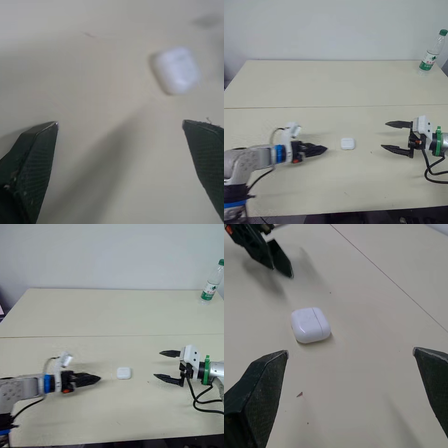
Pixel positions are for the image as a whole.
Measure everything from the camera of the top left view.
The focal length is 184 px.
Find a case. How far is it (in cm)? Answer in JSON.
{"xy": [176, 70], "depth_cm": 17.6}
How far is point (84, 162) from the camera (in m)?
0.117
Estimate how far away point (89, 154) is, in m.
0.121
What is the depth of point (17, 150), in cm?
6.6
